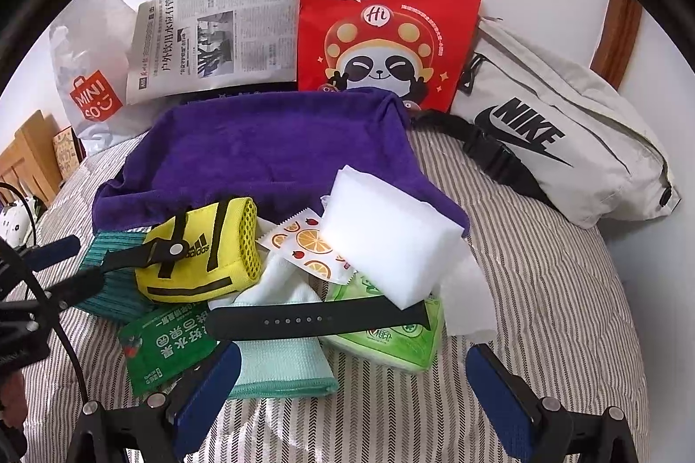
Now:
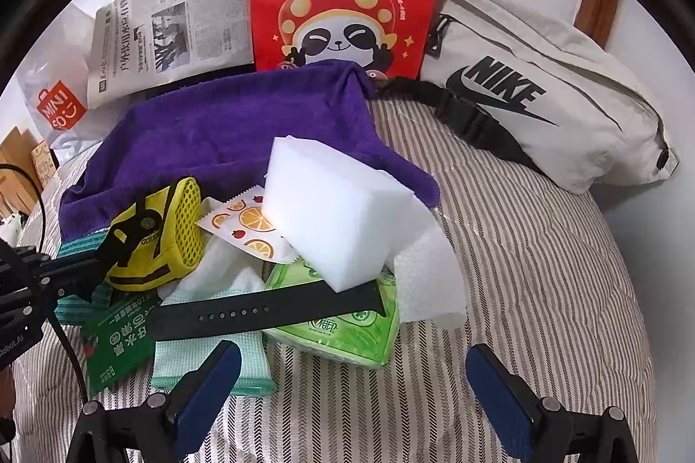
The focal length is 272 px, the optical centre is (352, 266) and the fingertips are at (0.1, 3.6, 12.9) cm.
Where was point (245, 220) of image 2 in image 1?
[302, 241]
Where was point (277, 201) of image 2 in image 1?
[342, 229]
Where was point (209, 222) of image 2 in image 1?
[269, 241]
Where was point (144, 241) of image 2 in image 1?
[192, 253]
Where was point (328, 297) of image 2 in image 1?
[384, 311]
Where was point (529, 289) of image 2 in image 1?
[541, 313]
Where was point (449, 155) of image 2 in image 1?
[476, 189]
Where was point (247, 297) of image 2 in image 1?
[312, 306]
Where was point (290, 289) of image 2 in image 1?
[351, 303]
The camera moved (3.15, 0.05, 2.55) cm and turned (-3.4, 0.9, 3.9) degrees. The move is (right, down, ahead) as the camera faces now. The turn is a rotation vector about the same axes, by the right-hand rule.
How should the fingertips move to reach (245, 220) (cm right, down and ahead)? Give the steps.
Same point in image 1: (302, 241)
Lens distortion: too large to triangulate
Estimated depth ≈ 15.5 cm
Right of the camera ≈ -6.5 cm
Down from the camera ≈ -2.9 cm
Offset = (right, down, depth) - fingertips = (-6.5, -2.9, 15.5) - (0.1, 3.6, 12.9) = (-6.6, -6.5, 2.6) cm
Between the fingers? no
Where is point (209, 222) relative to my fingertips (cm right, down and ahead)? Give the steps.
Same point in image 1: (269, 241)
Lens distortion: too large to triangulate
Estimated depth ≈ 14.5 cm
Right of the camera ≈ -8.6 cm
Down from the camera ≈ -2.7 cm
Offset = (right, down, depth) - fingertips = (-8.6, -2.7, 14.5) - (0.1, 3.6, 12.9) = (-8.7, -6.3, 1.6) cm
Between the fingers? no
